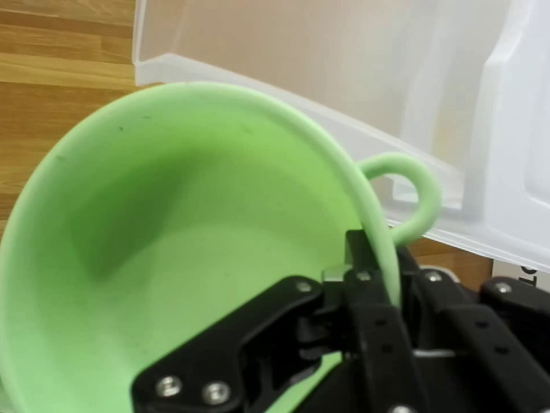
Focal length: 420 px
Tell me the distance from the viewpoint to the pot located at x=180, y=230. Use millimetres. 202 mm
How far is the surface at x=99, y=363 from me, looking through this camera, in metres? 0.191 m
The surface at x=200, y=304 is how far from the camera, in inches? 8.0 in
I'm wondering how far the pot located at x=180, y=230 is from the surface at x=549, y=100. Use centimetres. 23.2 cm
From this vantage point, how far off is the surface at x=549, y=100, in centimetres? 24.9 cm
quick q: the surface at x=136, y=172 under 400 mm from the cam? yes
